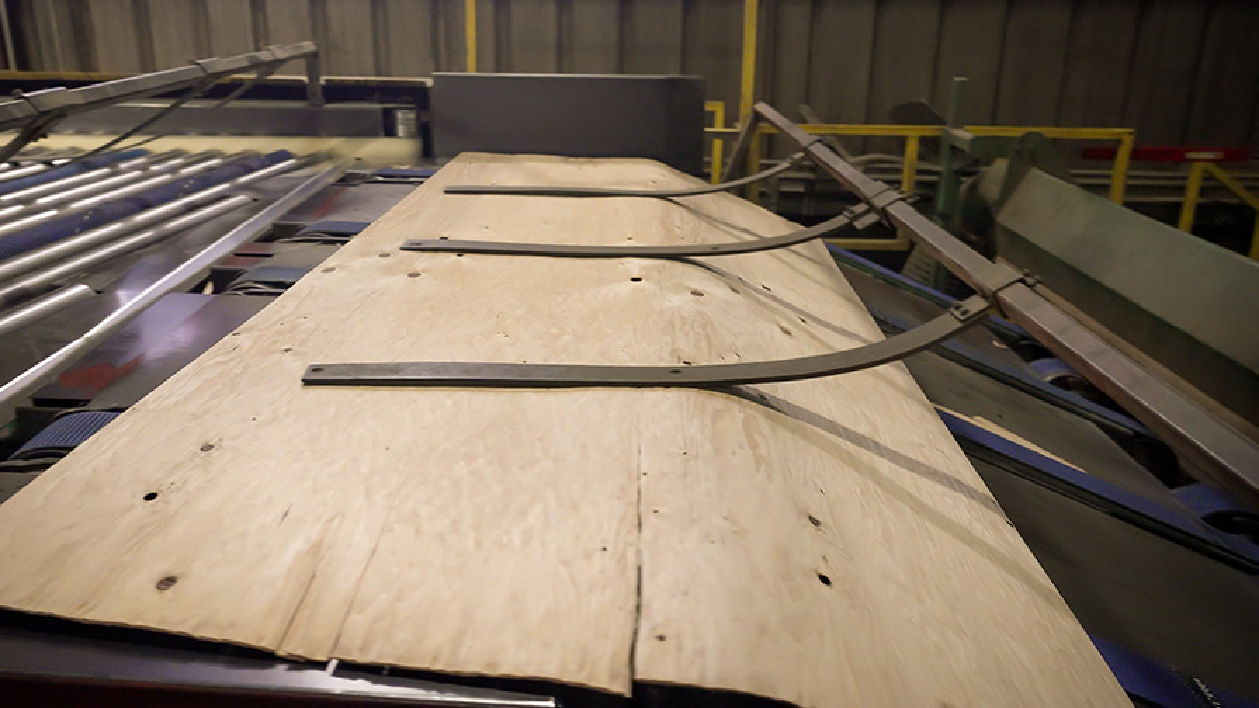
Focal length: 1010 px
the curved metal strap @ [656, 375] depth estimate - 1.29 m
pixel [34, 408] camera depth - 1.31 m
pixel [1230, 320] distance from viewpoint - 1.73 m
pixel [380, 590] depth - 1.01 m
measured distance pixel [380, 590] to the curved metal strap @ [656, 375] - 0.46 m
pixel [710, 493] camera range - 1.11 m
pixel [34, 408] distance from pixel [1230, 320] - 1.88 m
